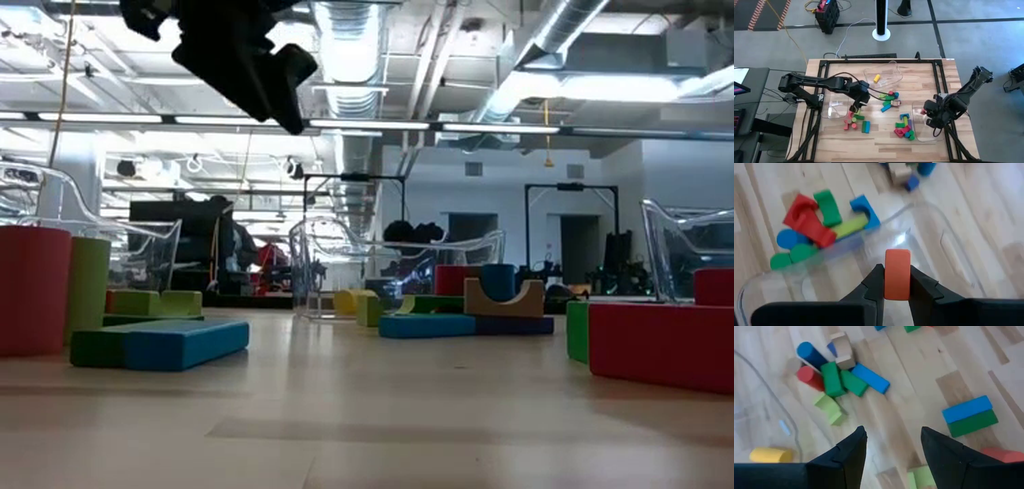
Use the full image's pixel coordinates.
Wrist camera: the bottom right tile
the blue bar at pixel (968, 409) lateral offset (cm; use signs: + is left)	-14
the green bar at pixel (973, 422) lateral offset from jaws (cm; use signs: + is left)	-14
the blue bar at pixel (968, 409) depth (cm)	25
